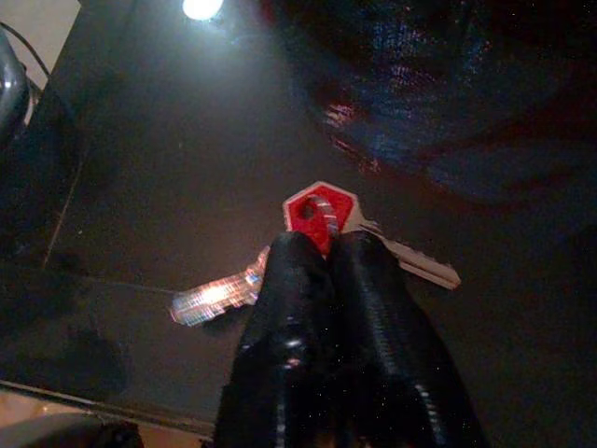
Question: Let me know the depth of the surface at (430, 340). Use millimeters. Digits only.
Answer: 62

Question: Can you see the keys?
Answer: yes

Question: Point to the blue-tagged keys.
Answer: not in the image

